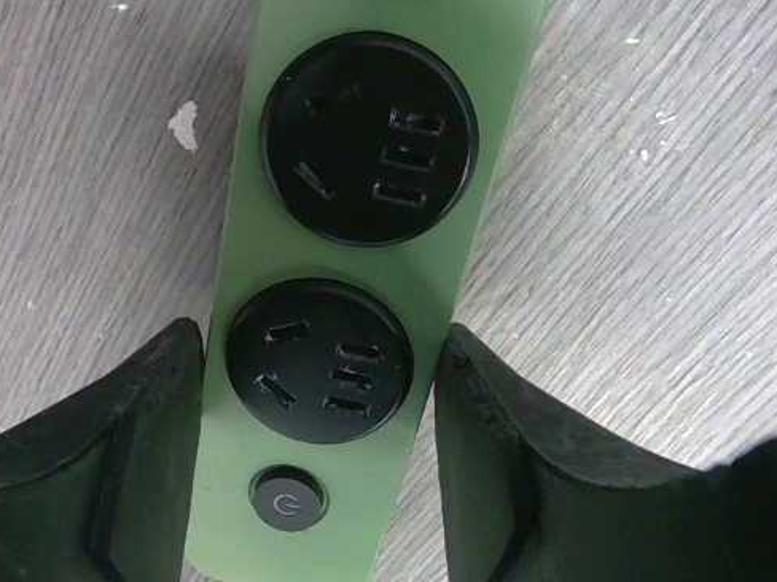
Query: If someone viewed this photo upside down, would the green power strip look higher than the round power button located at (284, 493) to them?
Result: No.
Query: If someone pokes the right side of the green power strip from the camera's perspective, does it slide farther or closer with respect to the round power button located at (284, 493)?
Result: Closer.
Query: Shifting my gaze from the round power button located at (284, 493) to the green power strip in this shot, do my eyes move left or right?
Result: Right.
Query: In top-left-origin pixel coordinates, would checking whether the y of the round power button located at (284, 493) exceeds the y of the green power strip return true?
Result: Yes.
